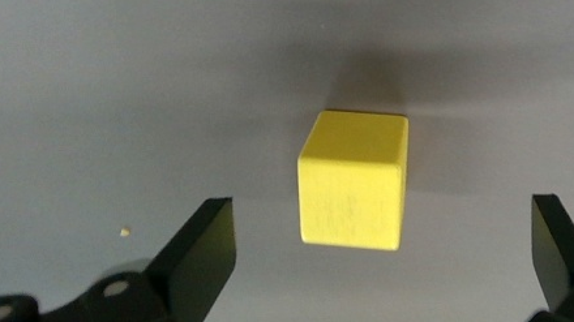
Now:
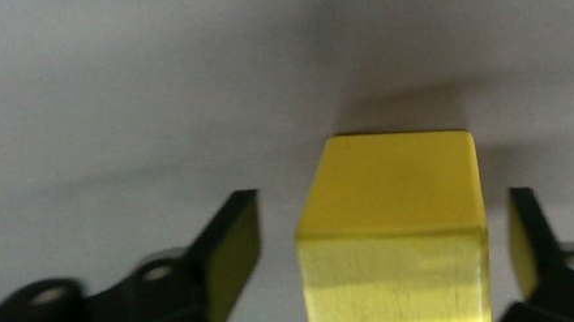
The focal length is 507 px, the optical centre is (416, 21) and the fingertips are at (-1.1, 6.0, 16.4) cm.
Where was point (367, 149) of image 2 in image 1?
[343, 119]
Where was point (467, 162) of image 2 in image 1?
[402, 132]
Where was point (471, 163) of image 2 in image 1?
[404, 136]
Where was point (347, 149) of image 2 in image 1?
[331, 117]
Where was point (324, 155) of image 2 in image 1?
[317, 120]
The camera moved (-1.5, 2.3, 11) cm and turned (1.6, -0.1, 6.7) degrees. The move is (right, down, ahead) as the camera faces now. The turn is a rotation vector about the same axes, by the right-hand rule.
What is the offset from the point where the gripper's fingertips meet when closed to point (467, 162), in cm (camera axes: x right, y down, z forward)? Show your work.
Match in image 1: (402, 132)
Lens distortion: small
Without the rotation = (402, 132) rotated by (-1.6, 0.1, -6.7) degrees = (417, 148)
Parallax in x = 417 - 467 = -50 px
Pixels from centre = 417 - 416 = 1 px
Depth = (focal length * move right - pixels from centre * move ahead) / parallax = (507 * (-1.5) - 1 * 11) / (-50) = (-760.5 - 11) / (-50) = -771.5 / (-50) = 15.4 cm
Right of the camera = (x - centre x) * depth / focal length = (467 - 416) * 15.4 / 507 = 1.5 cm
Down from the camera = (y - centre y) * depth / focal length = (162 - 21) * 15.4 / 507 = 4.3 cm
From the fingertips = (right, down, depth) - fingertips = (1.5, 4.3, 15.4) - (-1.1, 6.0, 16.4) = (2.6, -1.7, -1.0) cm
Is that point where the fingertips would close? maybe
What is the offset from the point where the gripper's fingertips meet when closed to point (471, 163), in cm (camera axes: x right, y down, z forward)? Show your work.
Match in image 1: (404, 136)
Lens distortion: small
Without the rotation = (404, 136) rotated by (-1.6, 0.1, -6.7) degrees = (419, 152)
Parallax in x = 419 - 471 = -52 px
Pixels from centre = 419 - 416 = 3 px
Depth = (focal length * move right - pixels from centre * move ahead) / parallax = (507 * (-1.5) - 3 * 11) / (-52) = (-760.5 - 33) / (-52) = -793.5 / (-52) = 15.3 cm
Right of the camera = (x - centre x) * depth / focal length = (471 - 416) * 15.3 / 507 = 1.7 cm
Down from the camera = (y - centre y) * depth / focal length = (163 - 21) * 15.3 / 507 = 4.3 cm
From the fingertips = (right, down, depth) - fingertips = (1.7, 4.3, 15.3) - (-1.1, 6.0, 16.4) = (2.8, -1.7, -1.1) cm
Is that point where the fingertips would close? maybe
